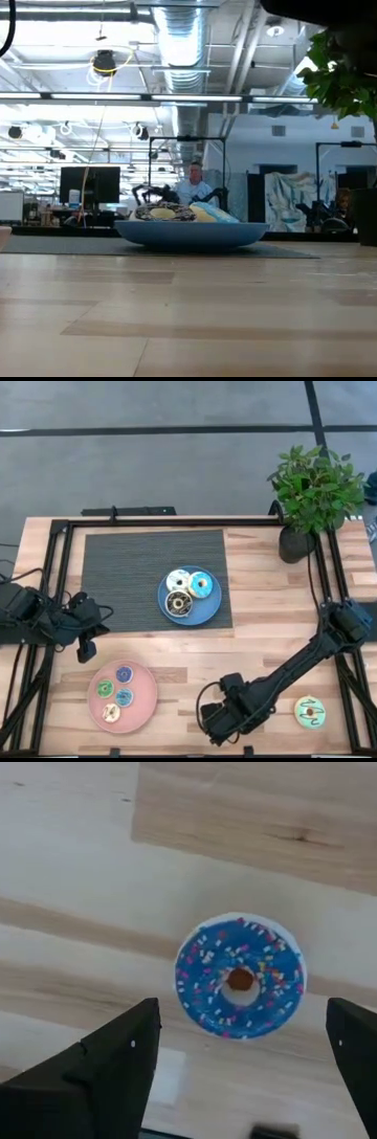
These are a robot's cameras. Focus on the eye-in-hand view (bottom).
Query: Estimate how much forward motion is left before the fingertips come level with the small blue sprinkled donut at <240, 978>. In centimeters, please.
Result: about 1.5 cm
